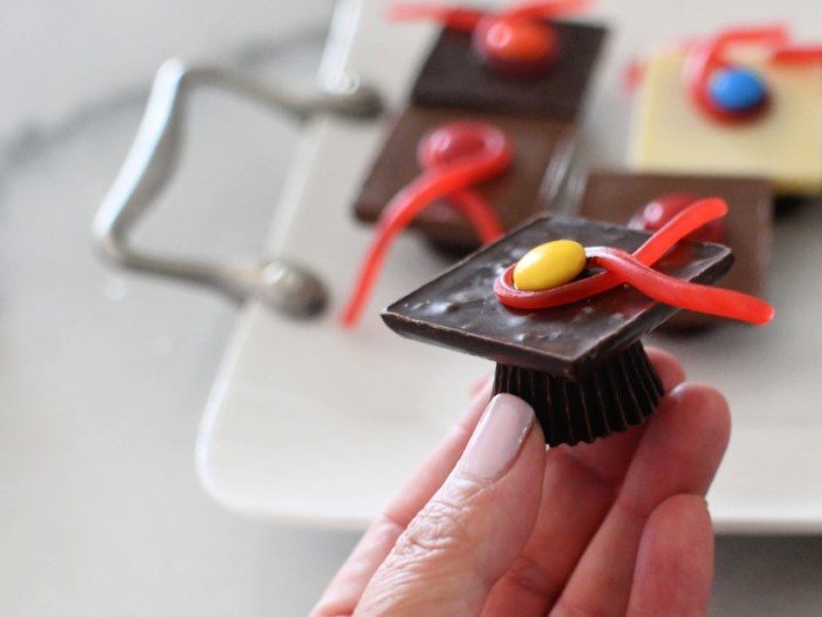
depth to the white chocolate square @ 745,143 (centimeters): 42.1
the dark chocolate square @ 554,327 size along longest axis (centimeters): 5.8
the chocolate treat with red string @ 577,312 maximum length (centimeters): 6.4
